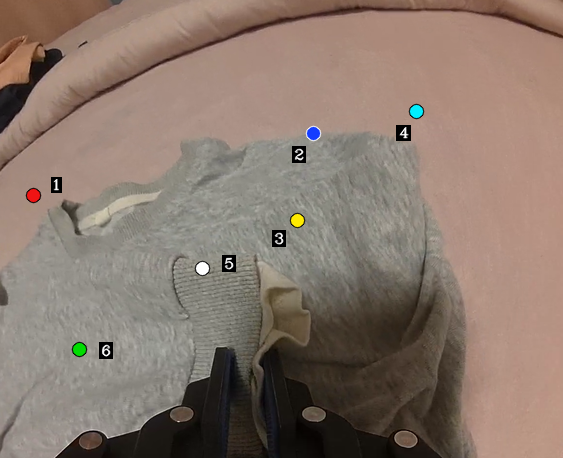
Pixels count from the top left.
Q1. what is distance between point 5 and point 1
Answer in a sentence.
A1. distance from point 5 to point 1 is roughly 13.3 inches

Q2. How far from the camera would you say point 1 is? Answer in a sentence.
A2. Point 1 sits 11.4 inches from the camera.

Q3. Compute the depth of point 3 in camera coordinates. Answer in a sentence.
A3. Looking through the camera, point 3 is about 5.6 inches away.

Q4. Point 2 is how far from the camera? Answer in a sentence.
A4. The depth of point 2 is 7.6 inches.

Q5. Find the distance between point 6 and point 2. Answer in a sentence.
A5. The actual distance between point 6 and point 2 is close to 7.8 inches.

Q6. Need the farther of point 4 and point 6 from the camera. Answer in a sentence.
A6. As for point 4 and point 6, the farther away is point 4.

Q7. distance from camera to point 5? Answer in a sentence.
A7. The camera sees point 5 at a depth of 4.7 inches.

